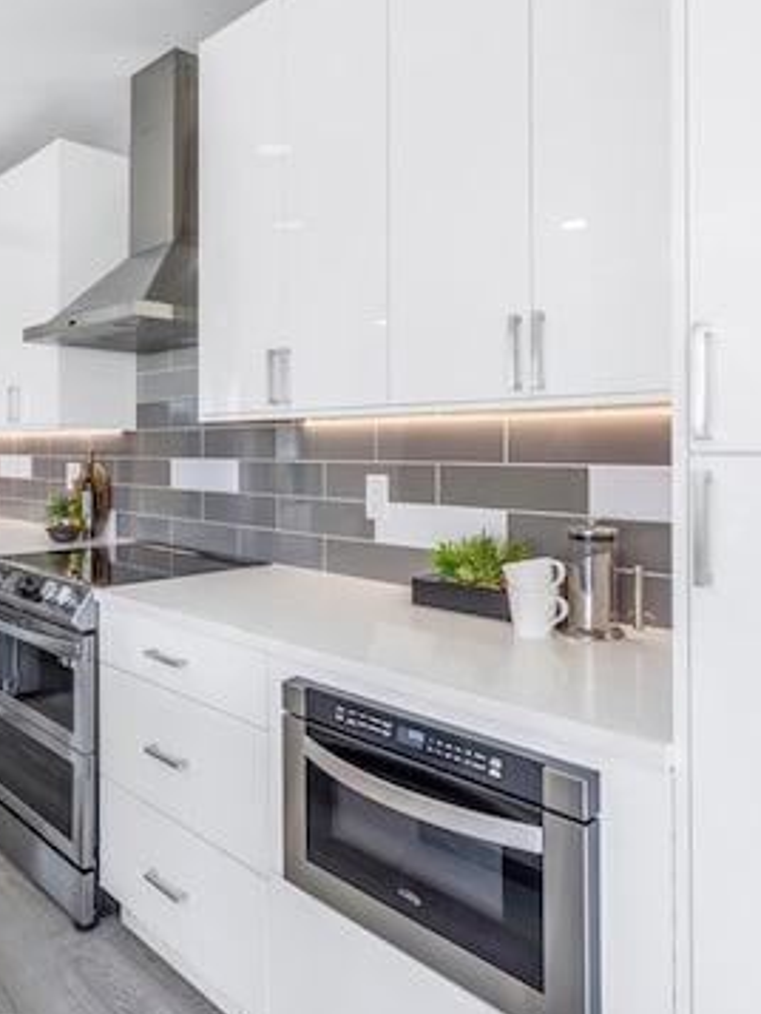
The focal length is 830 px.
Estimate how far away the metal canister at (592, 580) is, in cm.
165.9
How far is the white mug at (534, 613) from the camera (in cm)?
164.7
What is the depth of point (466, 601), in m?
1.891
